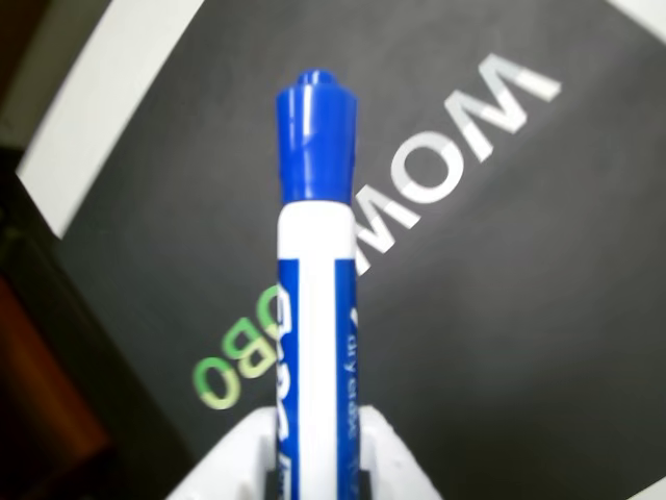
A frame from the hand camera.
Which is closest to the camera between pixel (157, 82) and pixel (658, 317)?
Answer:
pixel (658, 317)
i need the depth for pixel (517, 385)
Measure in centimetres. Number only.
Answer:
19.7
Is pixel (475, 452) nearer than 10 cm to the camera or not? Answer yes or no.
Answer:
no
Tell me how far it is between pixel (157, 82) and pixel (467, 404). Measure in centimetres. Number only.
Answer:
30.3
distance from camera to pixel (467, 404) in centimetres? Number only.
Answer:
20.7
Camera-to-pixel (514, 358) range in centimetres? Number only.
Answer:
19.7
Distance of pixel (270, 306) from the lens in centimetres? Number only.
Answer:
24.9
